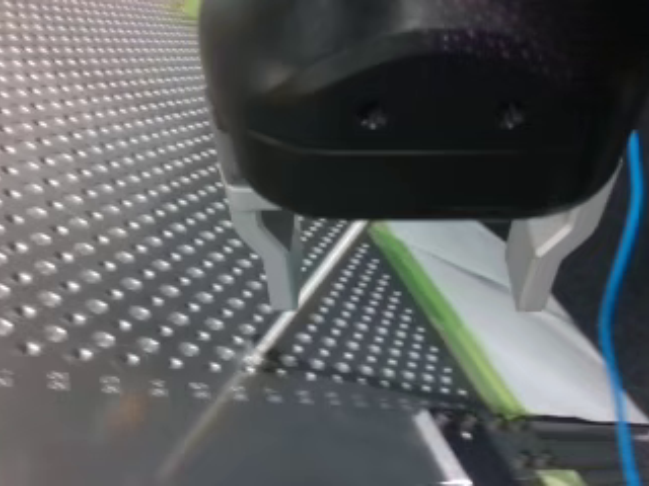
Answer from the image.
Compared to the surface at (57, 223), how much farther from the lens is the surface at (55, 65)? Report lengths in inches.
Answer: 5.5 inches
Compared to the surface at (293, 442), how much farther from the lens is the surface at (370, 416)? Report lengths in inches.
Answer: 2.0 inches
Compared to the surface at (159, 290), how much farther from the lens is the surface at (159, 169)? Report lengths in inches.
Answer: 4.0 inches
If I drew a straight line from the surface at (293, 442) to the surface at (57, 223), how long would it be? Report lengths in inches.
Answer: 6.1 inches
What's the distance from my viewpoint to the surface at (134, 337)? Report lengths in inches.
Answer: 10.8 inches
